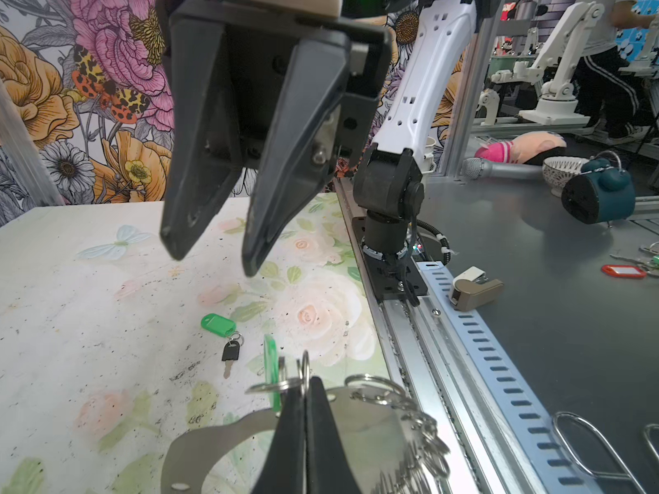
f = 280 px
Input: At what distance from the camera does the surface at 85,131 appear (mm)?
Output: 600
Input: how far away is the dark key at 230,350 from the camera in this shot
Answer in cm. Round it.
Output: 31
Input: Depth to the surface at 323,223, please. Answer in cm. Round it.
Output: 54
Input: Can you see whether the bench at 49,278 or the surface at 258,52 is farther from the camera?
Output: bench at 49,278
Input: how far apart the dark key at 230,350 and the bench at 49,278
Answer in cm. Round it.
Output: 35
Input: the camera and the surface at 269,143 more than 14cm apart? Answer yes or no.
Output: no
